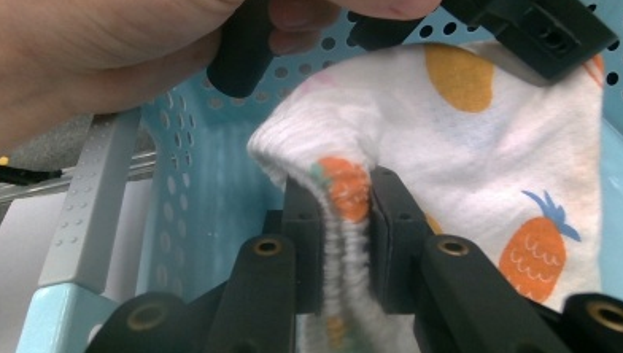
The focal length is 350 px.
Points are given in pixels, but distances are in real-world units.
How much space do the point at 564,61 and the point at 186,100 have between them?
18.5cm

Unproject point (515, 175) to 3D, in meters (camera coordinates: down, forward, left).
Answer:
(0.000, 0.117, -0.069)

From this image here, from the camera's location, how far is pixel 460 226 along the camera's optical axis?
0.362 feet

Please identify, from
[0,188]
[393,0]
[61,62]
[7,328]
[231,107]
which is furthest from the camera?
[0,188]

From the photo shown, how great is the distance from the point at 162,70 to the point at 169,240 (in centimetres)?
7.6

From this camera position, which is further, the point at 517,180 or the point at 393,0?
the point at 517,180

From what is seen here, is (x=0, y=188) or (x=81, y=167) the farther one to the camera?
(x=0, y=188)

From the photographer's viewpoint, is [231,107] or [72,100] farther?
[231,107]

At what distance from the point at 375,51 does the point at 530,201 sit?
0.238 feet

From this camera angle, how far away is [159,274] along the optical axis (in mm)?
144

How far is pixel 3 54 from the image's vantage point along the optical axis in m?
0.103

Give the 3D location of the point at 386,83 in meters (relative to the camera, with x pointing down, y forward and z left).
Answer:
(-0.032, 0.120, -0.026)

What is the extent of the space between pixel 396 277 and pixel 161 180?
12.2cm

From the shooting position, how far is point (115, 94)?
12.3cm

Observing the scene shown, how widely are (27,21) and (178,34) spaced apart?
0.138 ft

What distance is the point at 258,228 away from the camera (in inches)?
7.44

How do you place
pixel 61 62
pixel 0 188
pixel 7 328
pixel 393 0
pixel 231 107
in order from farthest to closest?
pixel 0 188 → pixel 231 107 → pixel 7 328 → pixel 61 62 → pixel 393 0

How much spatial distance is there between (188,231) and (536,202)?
0.156 metres

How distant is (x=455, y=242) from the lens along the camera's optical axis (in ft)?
0.235

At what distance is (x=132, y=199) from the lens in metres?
0.210

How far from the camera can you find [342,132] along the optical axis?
3.84 inches

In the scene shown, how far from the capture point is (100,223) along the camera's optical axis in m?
0.106

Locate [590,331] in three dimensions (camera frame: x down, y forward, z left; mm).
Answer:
(23, 51, -41)
